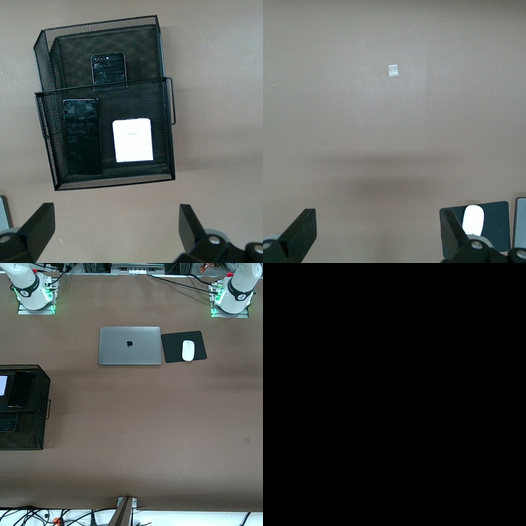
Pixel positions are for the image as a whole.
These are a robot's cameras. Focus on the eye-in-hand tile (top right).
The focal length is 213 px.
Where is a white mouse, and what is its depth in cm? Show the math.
Pixel: (474, 219)
Endpoints: (471, 234), (474, 205)
Size in the image = √((474 − 471)² + (234 − 205)²) = 29 px
Physical size ≈ 8.7 cm
Depth = focal length × physical size / size in the image = 213 × 8.7 / 29 = 63.9 cm
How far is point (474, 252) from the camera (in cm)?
9.9
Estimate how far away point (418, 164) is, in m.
0.61
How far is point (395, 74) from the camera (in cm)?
57.9
